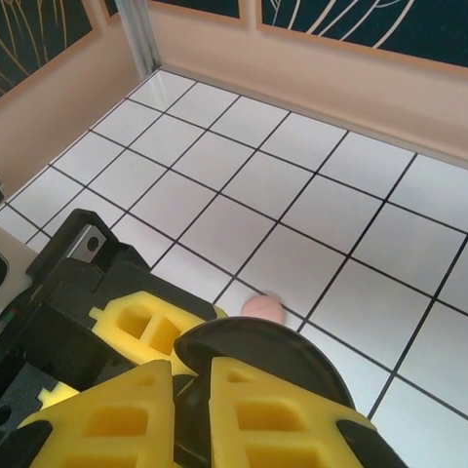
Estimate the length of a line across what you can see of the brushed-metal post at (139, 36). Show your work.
Actual size: about 5.1 cm
Opposite edges: (128, 40), (152, 32)
Apparent size = sqrt((152 - 128)^2 + (40 - 32)^2) = 25 px
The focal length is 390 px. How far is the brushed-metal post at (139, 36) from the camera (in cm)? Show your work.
Distance from the camera = focal length * actual size / apparent size = 390 * 5.1 / 25 = 79.6 cm
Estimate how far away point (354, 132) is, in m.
0.579
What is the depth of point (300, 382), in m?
0.087
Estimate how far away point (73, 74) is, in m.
0.714
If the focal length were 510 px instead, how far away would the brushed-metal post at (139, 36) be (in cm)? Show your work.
Distance from the camera = focal length * actual size / apparent size = 510 * 5.1 / 25 = 104.0 cm
